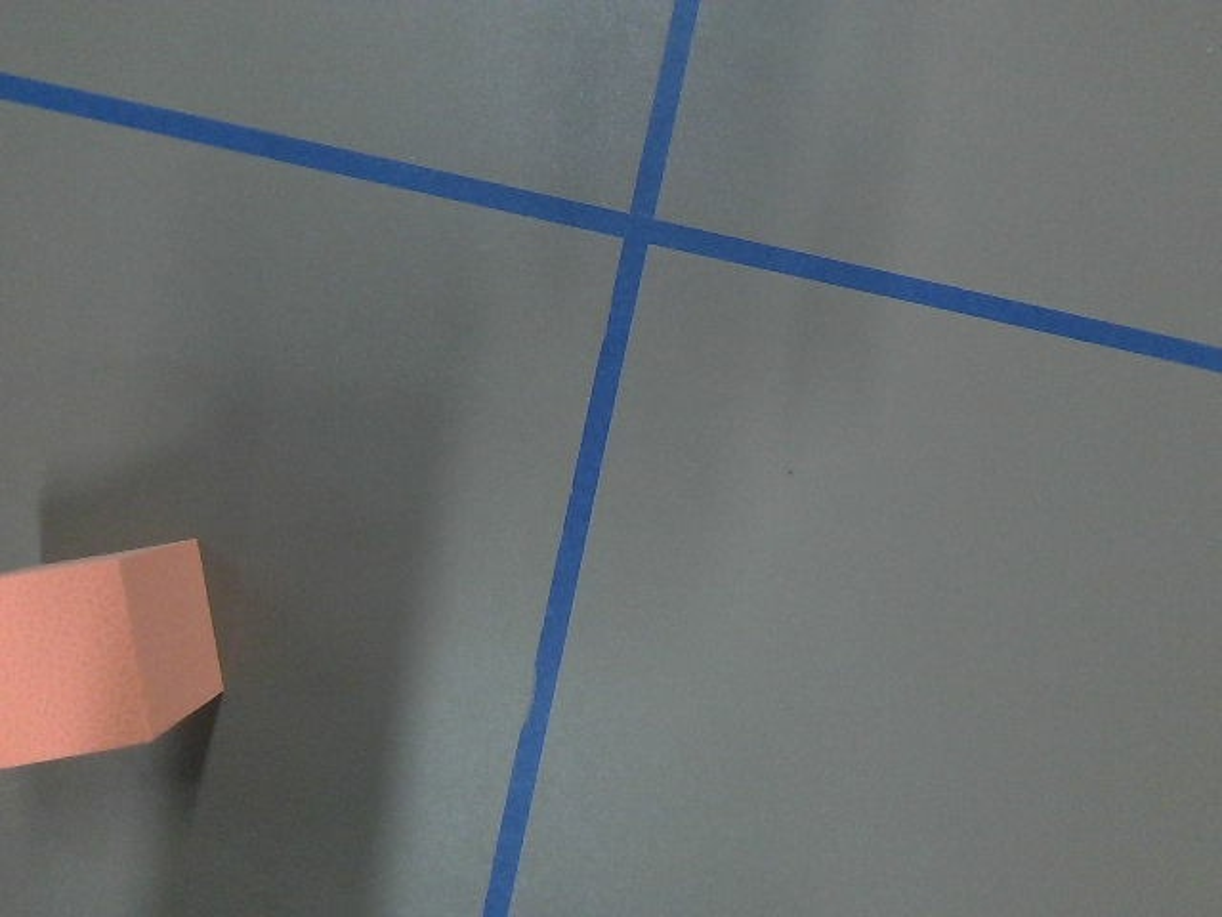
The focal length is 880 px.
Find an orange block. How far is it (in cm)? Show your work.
Location: (107, 644)
Edge pixels: (83, 560), (115, 747)
Apparent size = √((115 - 83)² + (747 - 560)²) = 190 px
Physical size ≈ 5.9 cm
Distance from the camera = focal length × physical size / apparent size = 880 × 5.9 / 190 = 27.3 cm
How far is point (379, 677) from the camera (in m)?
0.348
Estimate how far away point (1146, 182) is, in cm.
36.9
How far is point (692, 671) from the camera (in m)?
0.358
